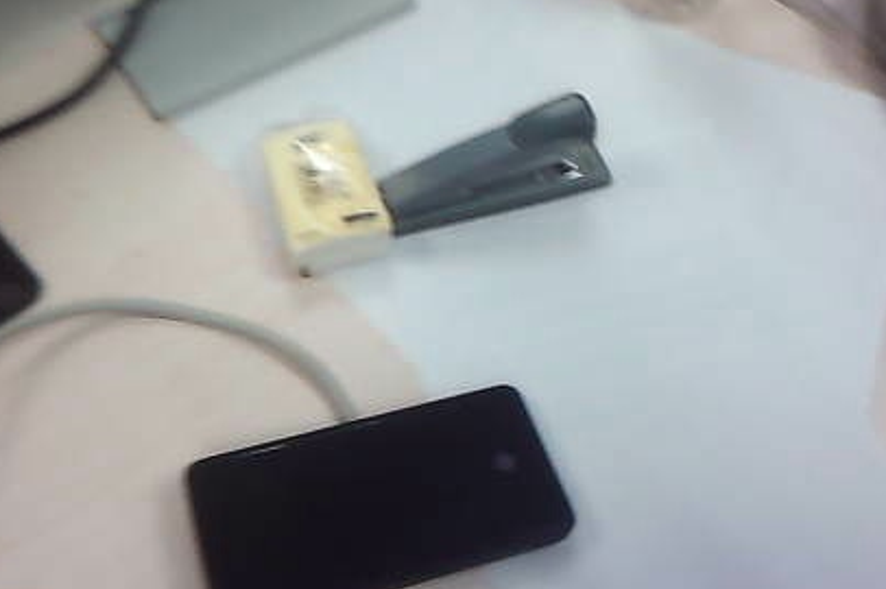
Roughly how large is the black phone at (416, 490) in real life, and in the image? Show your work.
Real span ≈ 16.6 cm
Edge pixels: (202, 552), (546, 454)
Span in the image = √((546 − 202)² + (552 − 454)²) = 358 px
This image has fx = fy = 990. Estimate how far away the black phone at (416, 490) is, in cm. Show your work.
Distance from the camera = focal length × real span / span in the image = 990 × 16.6 / 358 = 45.9 cm
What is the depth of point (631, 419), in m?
0.498
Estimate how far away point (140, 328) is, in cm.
51.5
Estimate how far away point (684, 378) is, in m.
0.510
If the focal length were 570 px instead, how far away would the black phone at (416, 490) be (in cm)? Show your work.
Distance from the camera = focal length × real span / span in the image = 570 × 16.6 / 358 = 26.4 cm
